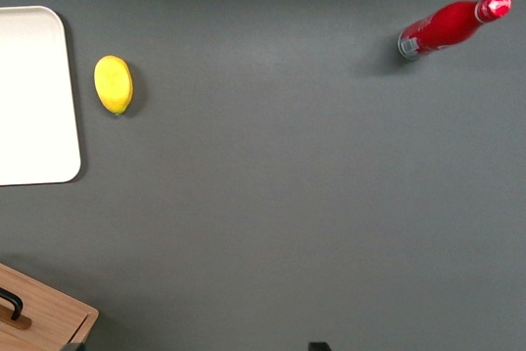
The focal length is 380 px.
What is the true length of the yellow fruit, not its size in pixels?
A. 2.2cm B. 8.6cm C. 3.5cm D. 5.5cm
B.

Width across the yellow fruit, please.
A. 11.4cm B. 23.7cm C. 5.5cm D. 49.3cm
C.

